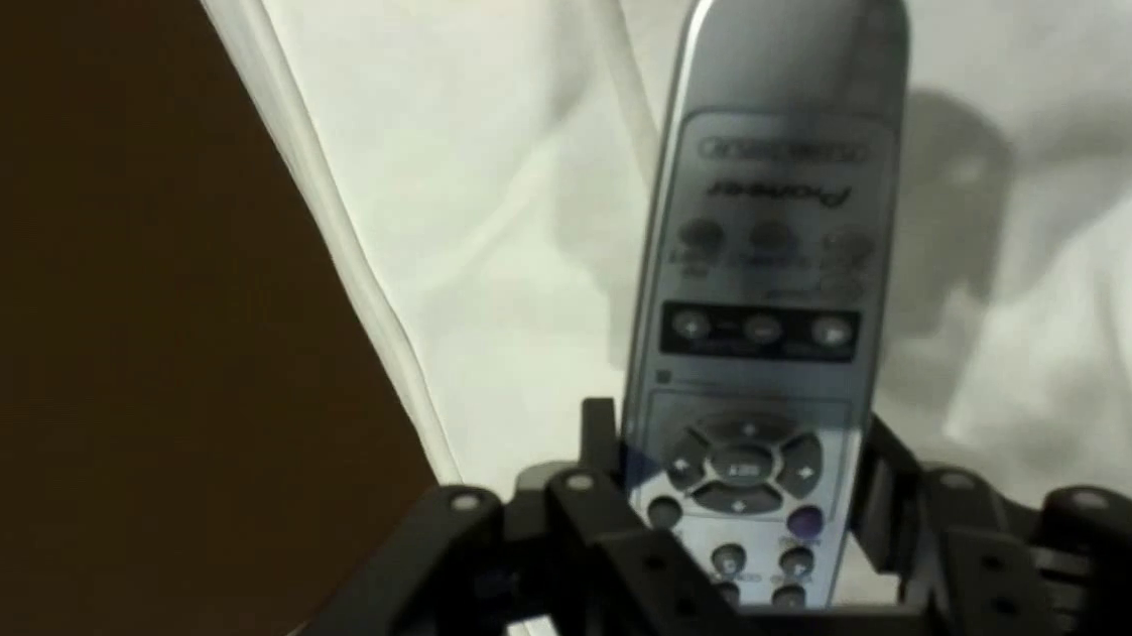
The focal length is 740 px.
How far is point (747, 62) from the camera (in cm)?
12.5
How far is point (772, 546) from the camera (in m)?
0.145
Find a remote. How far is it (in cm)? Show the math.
Position in the image: (767, 250)
Endpoints: (640, 281), (882, 312)
Size in pixels = sqrt((882 - 640)^2 + (312 - 281)^2) = 244 px
True size: about 4.4 cm
Distance from the camera = focal length * true size / size in pixels = 740 * 4.4 / 244 = 13.3 cm
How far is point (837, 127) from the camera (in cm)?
12.6
